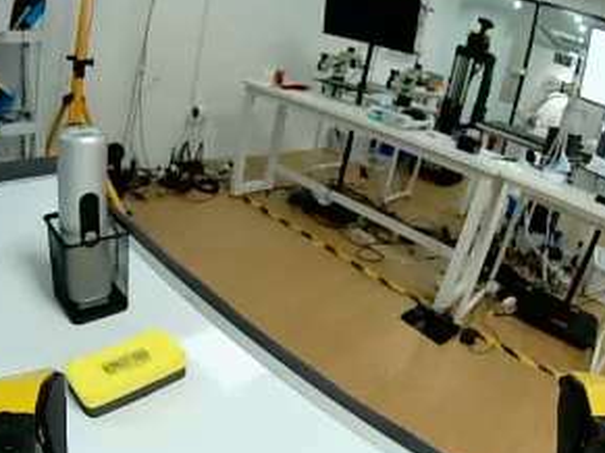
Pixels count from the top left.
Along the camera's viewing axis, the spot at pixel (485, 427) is 1.35 m out.
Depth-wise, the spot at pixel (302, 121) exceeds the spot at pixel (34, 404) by 3.72 m.
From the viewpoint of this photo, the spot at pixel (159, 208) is 2.44 m away.
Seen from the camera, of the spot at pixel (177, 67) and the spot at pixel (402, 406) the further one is the spot at pixel (177, 67).
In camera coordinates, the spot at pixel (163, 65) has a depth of 2.62 m.
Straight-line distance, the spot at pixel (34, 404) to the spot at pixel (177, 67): 2.96 m.
